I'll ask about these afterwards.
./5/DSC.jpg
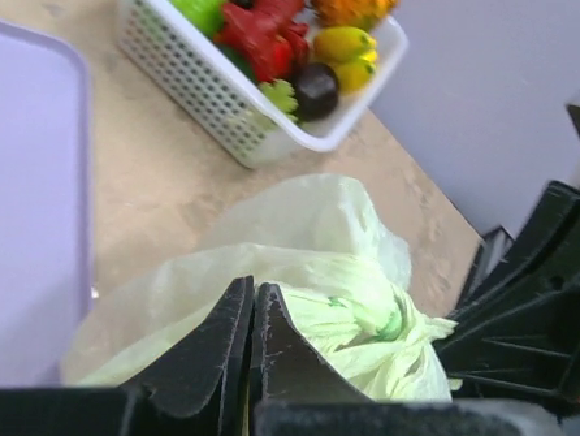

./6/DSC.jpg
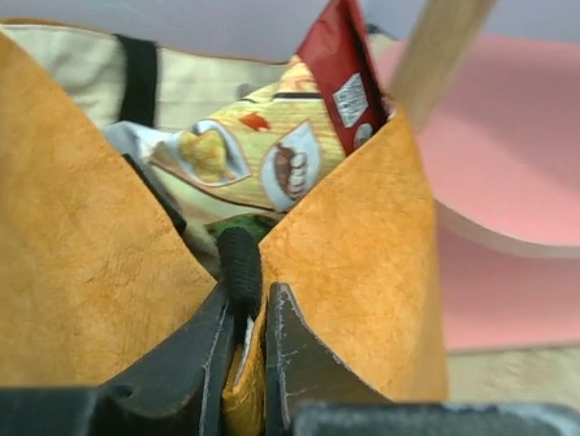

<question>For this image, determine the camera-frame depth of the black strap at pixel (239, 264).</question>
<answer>12.5 cm</answer>
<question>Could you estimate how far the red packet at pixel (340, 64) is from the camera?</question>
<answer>24.5 cm</answer>
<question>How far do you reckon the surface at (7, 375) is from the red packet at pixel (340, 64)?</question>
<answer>19.0 cm</answer>
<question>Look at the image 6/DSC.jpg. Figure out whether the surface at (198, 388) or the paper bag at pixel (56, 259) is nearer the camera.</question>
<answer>the surface at (198, 388)</answer>
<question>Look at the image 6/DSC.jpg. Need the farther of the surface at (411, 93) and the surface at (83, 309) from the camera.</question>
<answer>the surface at (411, 93)</answer>
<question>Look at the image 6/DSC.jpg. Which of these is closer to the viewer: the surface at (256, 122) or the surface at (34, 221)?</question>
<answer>the surface at (34, 221)</answer>
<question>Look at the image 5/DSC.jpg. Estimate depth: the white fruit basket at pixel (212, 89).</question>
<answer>45.4 cm</answer>
